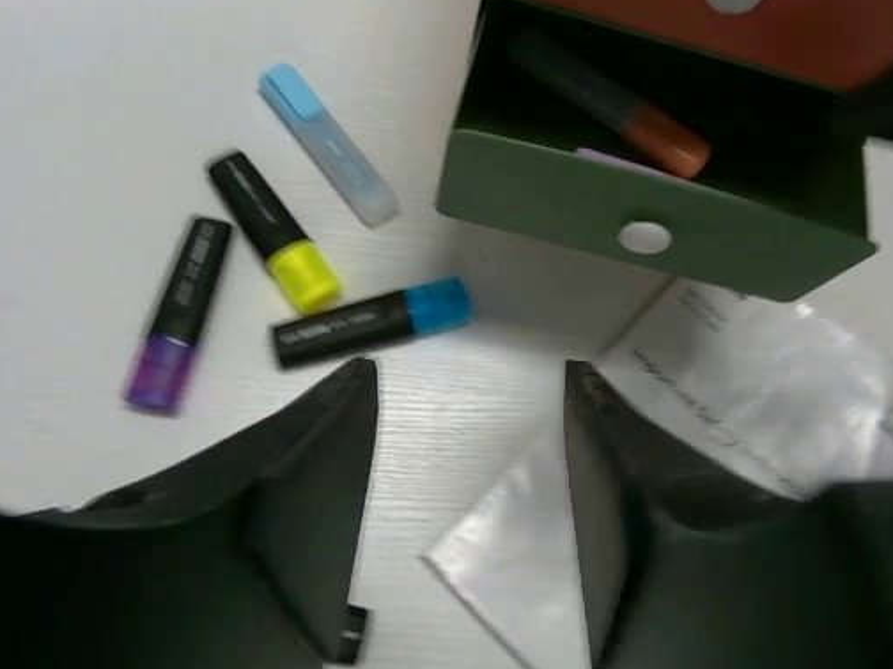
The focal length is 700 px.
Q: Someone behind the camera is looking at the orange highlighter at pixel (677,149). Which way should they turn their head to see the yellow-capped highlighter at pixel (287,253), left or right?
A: left
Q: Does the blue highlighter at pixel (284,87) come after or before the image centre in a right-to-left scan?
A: after
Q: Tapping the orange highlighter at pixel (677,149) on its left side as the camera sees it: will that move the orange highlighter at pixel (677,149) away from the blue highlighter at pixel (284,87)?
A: yes
